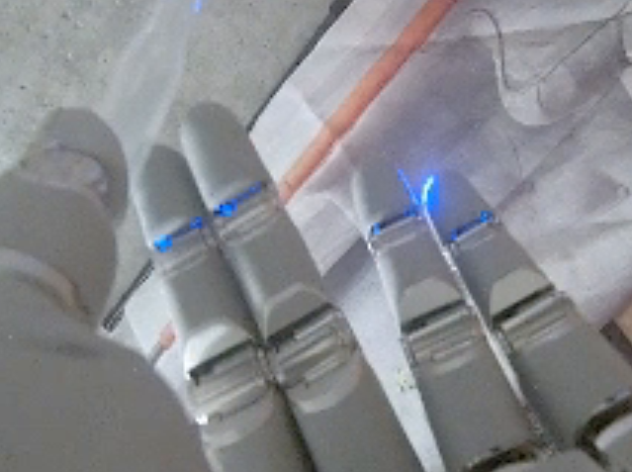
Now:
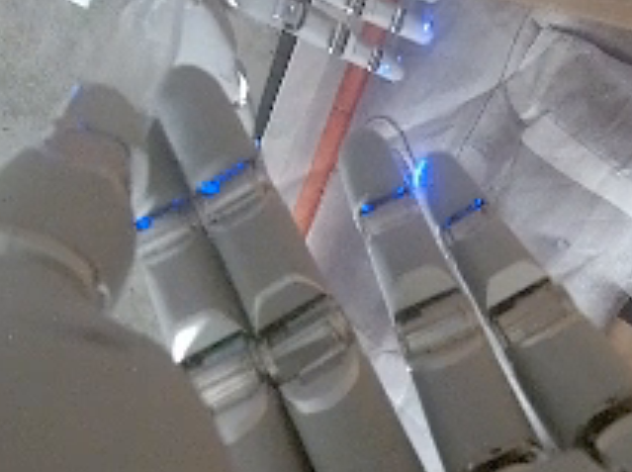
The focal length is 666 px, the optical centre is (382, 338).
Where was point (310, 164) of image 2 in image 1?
[398, 34]
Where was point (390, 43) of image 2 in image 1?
out of view
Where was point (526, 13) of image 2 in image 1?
out of view
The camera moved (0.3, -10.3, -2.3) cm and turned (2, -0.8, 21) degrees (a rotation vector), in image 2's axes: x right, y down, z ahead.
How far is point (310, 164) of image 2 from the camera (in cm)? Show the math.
Same point in image 1: (398, 34)
Lens distortion: small, but non-square pixels can throw off triangulation
Depth ≈ 90.4 cm
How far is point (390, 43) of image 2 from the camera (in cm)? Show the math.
Same point in image 1: out of view, so can't triangulate
Depth ≈ 42.0 cm
